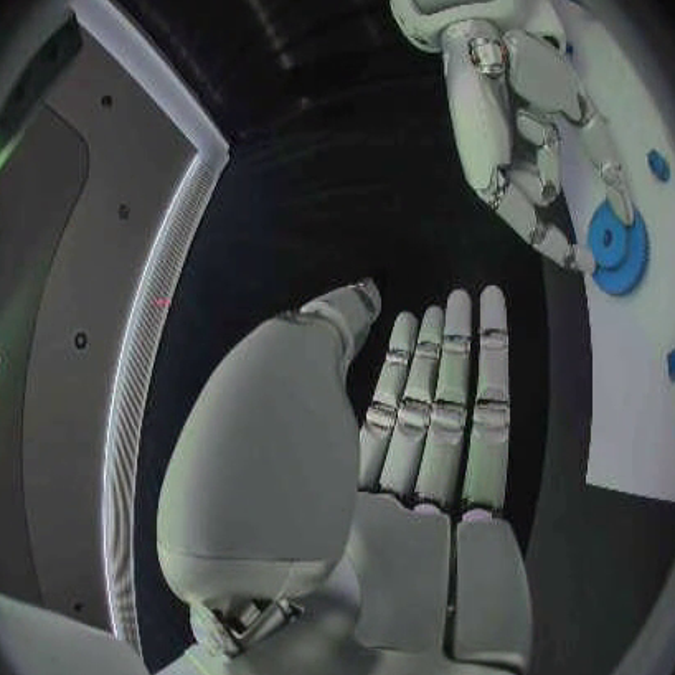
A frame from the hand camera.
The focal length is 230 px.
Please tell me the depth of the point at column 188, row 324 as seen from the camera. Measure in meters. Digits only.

0.965

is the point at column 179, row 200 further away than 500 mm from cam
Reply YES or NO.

YES

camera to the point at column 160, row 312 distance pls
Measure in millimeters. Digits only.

1072

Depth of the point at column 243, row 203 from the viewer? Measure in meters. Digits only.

1.036

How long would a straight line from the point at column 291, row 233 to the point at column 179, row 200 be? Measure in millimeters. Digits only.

967

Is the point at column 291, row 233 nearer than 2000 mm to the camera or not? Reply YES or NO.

YES

